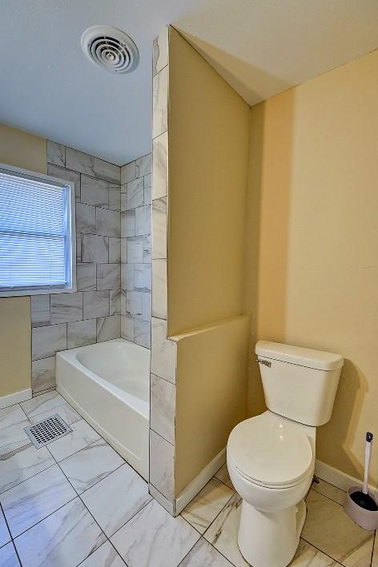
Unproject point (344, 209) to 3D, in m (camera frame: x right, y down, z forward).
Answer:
(0.88, -0.42, 1.36)

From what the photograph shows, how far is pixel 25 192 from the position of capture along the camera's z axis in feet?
7.20

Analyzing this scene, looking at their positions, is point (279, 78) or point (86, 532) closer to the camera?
point (86, 532)

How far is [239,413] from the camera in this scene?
1710 mm

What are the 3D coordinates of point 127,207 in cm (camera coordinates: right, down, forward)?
(-70, -87, 278)

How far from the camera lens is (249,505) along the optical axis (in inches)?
41.9

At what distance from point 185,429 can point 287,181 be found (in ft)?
5.24

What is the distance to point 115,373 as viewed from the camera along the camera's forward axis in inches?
102

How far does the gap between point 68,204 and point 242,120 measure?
1787 millimetres

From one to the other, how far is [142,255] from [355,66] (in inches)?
82.7

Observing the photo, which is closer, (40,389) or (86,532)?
(86,532)

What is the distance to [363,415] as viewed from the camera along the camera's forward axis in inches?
51.9

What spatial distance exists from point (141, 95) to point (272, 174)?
1.04m

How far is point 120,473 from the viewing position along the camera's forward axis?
145cm

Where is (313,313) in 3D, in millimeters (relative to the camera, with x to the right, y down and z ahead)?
(774, 192, 1473)

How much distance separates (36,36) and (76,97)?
0.45 m

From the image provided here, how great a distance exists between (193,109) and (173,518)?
213 centimetres

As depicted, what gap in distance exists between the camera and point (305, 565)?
3.29ft

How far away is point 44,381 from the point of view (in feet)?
7.60

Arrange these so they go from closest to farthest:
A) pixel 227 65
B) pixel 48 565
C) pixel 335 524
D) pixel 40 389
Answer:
pixel 48 565, pixel 335 524, pixel 227 65, pixel 40 389

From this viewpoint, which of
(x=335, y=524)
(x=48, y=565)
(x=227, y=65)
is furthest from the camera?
(x=227, y=65)

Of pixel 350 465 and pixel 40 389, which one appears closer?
pixel 350 465

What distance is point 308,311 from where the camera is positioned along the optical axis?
1.49 m
